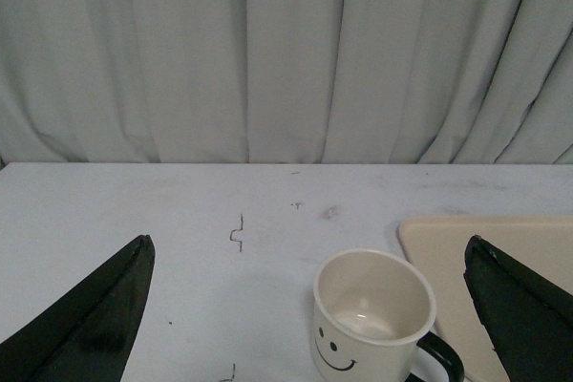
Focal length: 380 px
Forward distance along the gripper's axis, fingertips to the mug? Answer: 0.176 m.
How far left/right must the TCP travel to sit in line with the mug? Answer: 0.098 m to the right.
